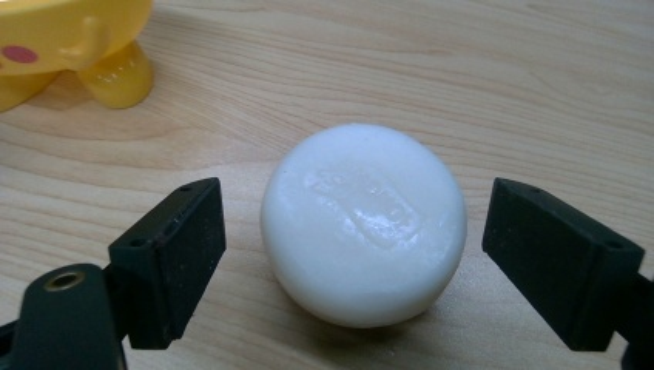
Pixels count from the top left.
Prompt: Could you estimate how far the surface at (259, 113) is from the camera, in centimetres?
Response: About 16.4 centimetres.

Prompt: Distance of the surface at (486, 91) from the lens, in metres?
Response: It's 0.174 metres away.

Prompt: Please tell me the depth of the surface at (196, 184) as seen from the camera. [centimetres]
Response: 9.1 centimetres, roughly.

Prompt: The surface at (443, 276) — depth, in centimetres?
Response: Estimated at 9.5 centimetres.

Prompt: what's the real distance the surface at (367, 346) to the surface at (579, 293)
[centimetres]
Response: I'd say 7.0 centimetres.

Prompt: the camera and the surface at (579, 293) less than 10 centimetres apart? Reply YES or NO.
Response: YES

